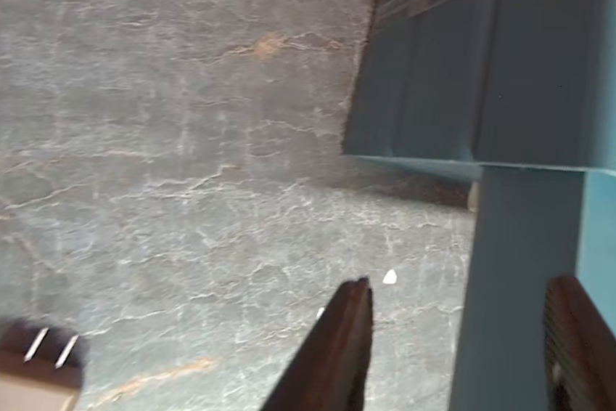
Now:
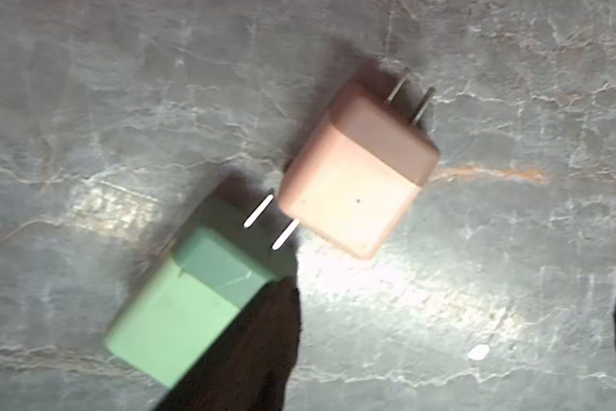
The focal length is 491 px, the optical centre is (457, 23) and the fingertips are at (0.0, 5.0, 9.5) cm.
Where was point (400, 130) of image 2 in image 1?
[32, 384]
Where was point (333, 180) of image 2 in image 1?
out of view
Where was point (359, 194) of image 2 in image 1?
out of view
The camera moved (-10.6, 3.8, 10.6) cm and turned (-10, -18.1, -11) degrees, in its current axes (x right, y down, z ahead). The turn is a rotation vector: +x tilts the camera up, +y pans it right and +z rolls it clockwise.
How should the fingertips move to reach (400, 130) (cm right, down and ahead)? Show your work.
Same point in image 1: (32, 384)
Lens distortion: small
Without the rotation = (32, 384) rotated by (10, 18.1, 11) degrees = (236, 165)
Parallax in x = 236 - 400 = -164 px
Pixels from centre = 236 - 457 = -221 px
Depth = (focal length * move right - pixels from centre * move ahead) / parallax = (491 * (-10.6) - (-221) * 10.6) / (-164) = (-5204.6 - (-2342.6)) / (-164) = -2862 / (-164) = 17.5 cm
Right of the camera ≈ -2.0 cm
Down from the camera ≈ 3.5 cm
From the fingertips = (right, down, depth) - fingertips = (-2.0, 3.5, 17.5) - (0.0, 5.0, 9.5) = (-2.0, -1.5, 8.0) cm
Would the fingertips close on that exact spot? no
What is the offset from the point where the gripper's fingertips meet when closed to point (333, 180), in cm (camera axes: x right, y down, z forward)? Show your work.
Same point in image 1: out of view, so can't triangulate
Depth ≈ 16.9 cm
Right of the camera ≈ -4.3 cm
Down from the camera ≈ 5.1 cm
From the fingertips = (right, down, depth) - fingertips = (-4.3, 5.1, 16.9) - (0.0, 5.0, 9.5) = (-4.3, 0.1, 7.4) cm
Would the fingertips close on that exact spot? no
